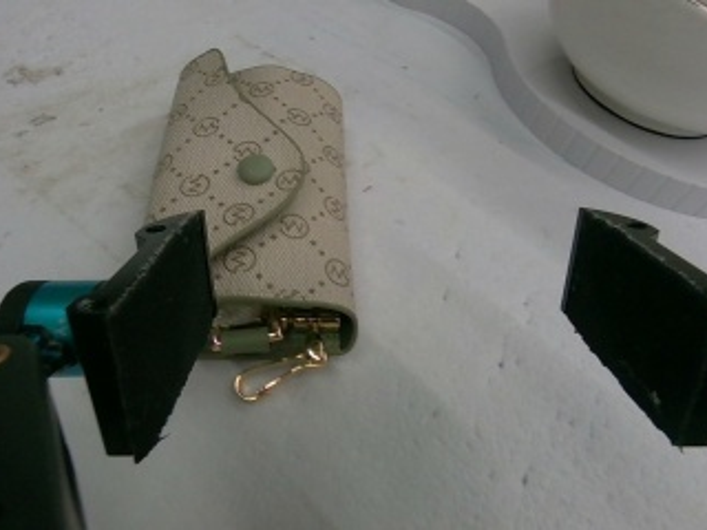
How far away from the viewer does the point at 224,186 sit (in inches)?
5.26

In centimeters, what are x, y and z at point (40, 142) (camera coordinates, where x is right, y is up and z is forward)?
(-11.4, 4.5, 17.2)

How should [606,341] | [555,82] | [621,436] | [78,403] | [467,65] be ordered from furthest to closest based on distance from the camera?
[467,65] > [555,82] > [621,436] > [78,403] > [606,341]

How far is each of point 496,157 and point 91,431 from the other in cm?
17.6

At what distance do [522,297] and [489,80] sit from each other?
127 mm

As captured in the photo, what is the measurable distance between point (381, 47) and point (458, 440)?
0.194 m

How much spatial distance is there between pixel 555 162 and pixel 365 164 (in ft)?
0.282

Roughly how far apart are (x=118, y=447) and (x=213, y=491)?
0.052m

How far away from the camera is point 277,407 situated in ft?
0.418

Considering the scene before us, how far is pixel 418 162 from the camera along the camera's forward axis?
7.72 inches

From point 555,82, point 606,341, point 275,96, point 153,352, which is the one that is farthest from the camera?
point 555,82

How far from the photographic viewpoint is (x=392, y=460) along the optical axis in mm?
126

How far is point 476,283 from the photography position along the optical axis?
0.539 ft

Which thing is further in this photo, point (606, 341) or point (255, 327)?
point (255, 327)

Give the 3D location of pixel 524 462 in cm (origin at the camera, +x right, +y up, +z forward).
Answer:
(4.7, -5.4, 13.0)

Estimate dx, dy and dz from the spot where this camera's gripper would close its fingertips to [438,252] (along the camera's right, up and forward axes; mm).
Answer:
(22, 11, 57)

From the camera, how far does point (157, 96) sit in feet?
0.643

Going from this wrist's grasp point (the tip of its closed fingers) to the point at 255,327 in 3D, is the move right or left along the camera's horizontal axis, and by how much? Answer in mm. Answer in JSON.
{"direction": "left", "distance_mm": 34}

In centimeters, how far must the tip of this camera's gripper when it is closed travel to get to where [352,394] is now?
3.8

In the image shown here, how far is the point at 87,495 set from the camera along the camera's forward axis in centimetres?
10.9

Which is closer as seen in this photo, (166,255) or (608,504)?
(166,255)

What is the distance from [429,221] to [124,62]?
14.9cm

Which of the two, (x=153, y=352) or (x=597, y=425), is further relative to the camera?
(x=597, y=425)

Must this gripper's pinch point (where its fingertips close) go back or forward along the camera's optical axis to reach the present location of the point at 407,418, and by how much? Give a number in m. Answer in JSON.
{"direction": "forward", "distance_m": 0.021}

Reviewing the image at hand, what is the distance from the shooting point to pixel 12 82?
0.190m

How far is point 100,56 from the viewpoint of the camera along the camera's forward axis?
0.207 meters

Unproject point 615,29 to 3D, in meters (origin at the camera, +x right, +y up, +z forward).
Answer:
(0.097, 0.087, 0.177)
